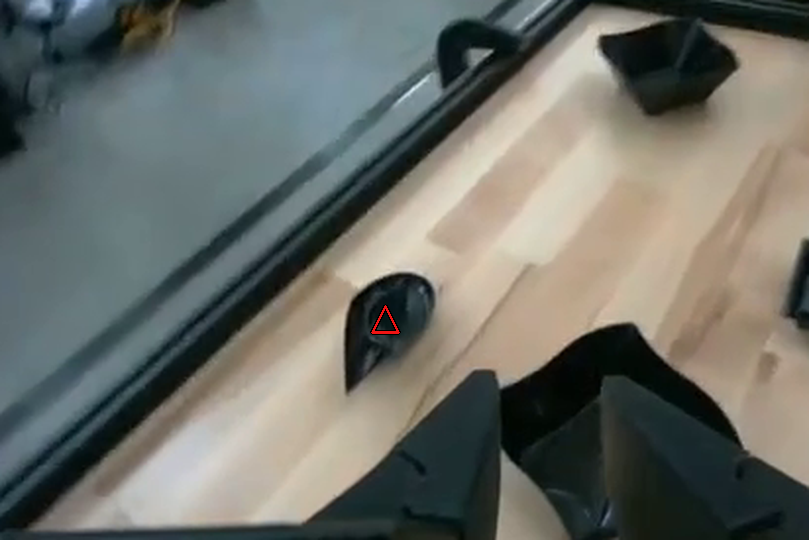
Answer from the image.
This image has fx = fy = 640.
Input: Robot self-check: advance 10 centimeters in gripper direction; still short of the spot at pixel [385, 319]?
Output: Yes.
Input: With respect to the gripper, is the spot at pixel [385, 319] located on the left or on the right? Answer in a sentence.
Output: The answer is left.
